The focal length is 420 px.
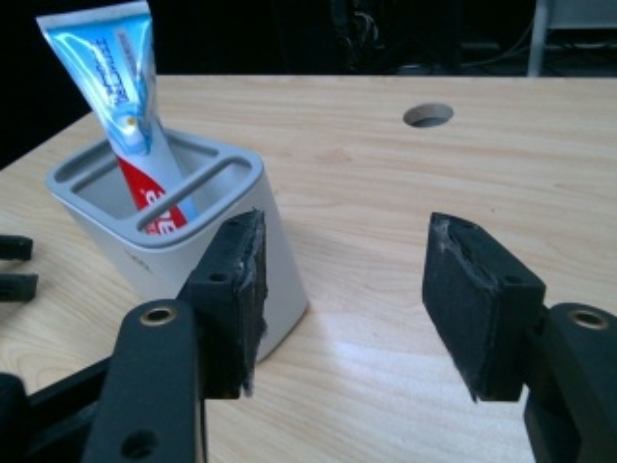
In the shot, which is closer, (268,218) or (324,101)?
(268,218)

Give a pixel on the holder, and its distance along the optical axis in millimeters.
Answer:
(178, 240), 185 millimeters

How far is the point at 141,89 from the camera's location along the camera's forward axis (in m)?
0.23

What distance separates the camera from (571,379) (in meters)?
0.06

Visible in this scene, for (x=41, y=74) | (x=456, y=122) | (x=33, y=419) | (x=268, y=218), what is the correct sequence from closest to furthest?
(x=33, y=419) → (x=268, y=218) → (x=456, y=122) → (x=41, y=74)

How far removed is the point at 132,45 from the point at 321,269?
0.610 ft

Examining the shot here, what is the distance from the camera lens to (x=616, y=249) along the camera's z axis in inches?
10.11

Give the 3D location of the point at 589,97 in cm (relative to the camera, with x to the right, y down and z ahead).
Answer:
(25.8, -12.3, 38.0)

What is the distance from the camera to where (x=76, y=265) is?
0.39 metres

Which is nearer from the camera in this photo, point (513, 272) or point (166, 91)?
point (513, 272)

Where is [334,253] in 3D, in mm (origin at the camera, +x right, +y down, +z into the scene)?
(20, 17, 314)

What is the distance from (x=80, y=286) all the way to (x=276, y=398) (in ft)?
0.73

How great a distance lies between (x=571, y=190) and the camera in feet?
0.99

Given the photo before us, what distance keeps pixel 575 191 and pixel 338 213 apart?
0.17m

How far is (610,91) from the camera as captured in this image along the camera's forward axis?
37.8cm

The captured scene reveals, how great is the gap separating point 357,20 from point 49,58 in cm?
126.9

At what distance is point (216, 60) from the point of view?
1.57m

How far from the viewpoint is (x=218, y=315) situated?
0.07 metres
